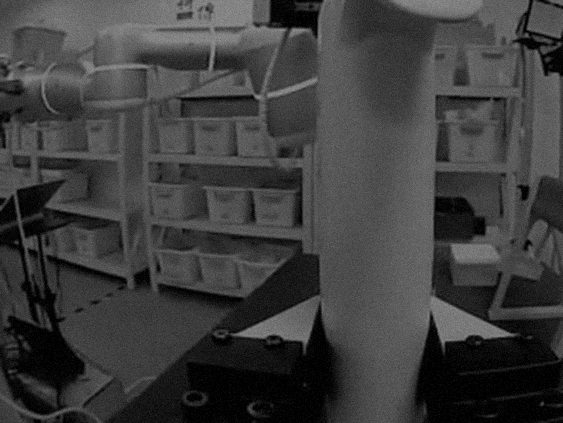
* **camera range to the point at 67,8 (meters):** 3.4
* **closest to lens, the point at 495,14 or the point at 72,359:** point at 72,359
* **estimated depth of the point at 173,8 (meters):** 3.0
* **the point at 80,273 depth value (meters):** 3.1
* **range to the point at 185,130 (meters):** 2.5
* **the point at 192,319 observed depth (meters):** 2.4
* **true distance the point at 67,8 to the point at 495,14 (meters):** 4.0
